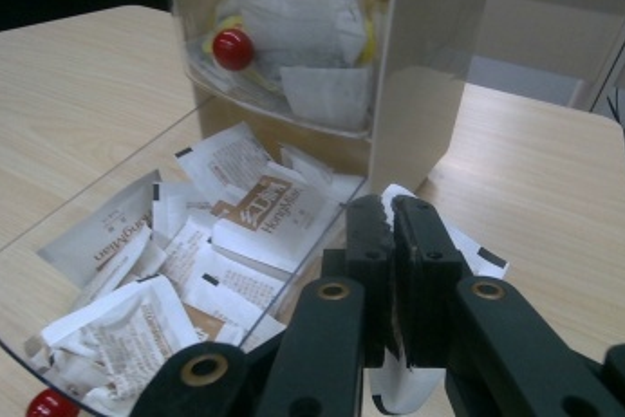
[request] Starting at the middle of the photo, does the path to the thin white packet at (87, 244) head away from or towards the right border?
[reply] away from
[request] To crop away whatever lies beyond the thin white packet at (87, 244), on the side opposite the red ball knob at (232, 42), which edge of the image would you trim, left or right?
[reply] left
